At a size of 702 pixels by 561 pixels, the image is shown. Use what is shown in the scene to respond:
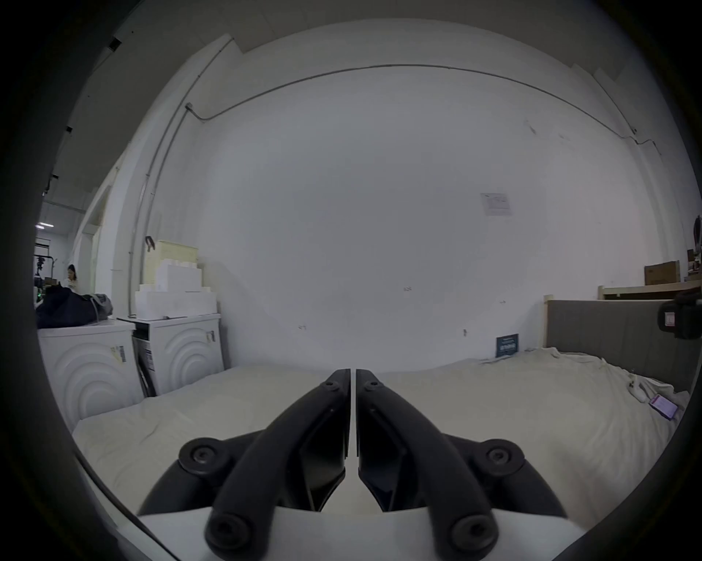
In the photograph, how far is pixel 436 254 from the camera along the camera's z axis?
1139 millimetres

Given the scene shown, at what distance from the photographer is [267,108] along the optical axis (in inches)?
55.94

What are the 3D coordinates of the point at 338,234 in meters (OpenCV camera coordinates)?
(-0.078, -0.285, 1.234)

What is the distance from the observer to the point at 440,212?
114.6 cm

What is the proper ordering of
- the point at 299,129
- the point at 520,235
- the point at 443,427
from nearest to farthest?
the point at 443,427, the point at 520,235, the point at 299,129

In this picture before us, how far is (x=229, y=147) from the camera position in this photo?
1.449 m

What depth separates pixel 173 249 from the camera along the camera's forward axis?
1.037m

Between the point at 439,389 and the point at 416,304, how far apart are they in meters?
0.506

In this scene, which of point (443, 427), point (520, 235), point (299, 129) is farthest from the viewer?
point (299, 129)

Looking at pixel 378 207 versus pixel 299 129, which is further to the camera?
pixel 299 129

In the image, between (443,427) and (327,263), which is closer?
(443,427)

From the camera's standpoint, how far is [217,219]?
1.408 meters

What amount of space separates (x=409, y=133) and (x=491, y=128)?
28.96 inches

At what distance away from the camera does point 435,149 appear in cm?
116.8

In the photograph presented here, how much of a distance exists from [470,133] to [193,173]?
99.37 inches

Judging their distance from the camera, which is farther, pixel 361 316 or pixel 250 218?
pixel 250 218

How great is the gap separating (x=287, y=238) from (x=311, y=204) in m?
0.269

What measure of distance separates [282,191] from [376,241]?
2.476 feet

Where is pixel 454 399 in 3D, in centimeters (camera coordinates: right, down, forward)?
(39.2, 45.4, 64.5)

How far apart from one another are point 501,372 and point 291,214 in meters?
1.522

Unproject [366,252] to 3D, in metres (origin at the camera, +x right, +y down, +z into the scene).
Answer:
(0.085, -0.165, 1.202)

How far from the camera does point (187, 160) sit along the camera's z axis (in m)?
1.565

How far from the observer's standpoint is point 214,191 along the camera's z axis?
4.710ft
